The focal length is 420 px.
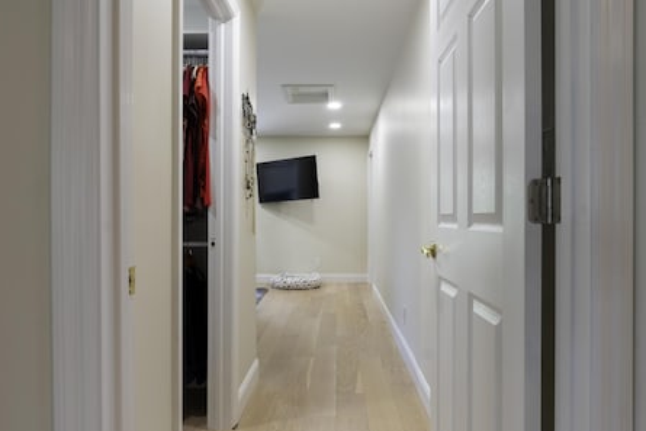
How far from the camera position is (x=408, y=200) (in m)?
3.00

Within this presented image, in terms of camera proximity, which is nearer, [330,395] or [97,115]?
[97,115]

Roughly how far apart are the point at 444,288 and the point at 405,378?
147 cm

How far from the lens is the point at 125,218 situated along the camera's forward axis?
0.84 meters

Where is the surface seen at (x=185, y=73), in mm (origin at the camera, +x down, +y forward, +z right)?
(-726, 2181, -703)

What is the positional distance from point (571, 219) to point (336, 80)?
3604mm

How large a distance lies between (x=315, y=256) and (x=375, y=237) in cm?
148

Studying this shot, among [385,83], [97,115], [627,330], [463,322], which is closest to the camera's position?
[627,330]

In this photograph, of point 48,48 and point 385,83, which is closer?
point 48,48

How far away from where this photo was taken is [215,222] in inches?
81.2

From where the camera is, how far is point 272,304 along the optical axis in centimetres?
504

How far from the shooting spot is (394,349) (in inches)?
129

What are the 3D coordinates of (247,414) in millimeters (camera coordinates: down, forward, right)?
(1040, 2157, -392)

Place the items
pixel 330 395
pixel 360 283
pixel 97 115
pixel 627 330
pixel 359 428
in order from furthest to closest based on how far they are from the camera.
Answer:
1. pixel 360 283
2. pixel 330 395
3. pixel 359 428
4. pixel 97 115
5. pixel 627 330

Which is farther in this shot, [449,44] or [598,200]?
[449,44]

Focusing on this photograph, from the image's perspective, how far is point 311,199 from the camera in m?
6.58

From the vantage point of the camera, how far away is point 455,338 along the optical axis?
130cm

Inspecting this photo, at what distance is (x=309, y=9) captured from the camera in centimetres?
269

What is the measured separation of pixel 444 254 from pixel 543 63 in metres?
0.73

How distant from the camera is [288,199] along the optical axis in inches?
258

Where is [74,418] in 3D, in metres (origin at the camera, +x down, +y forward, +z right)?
(0.37, 0.75, -0.45)

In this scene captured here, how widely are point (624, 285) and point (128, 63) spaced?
985 mm

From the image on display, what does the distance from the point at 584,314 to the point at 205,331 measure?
1.91 metres
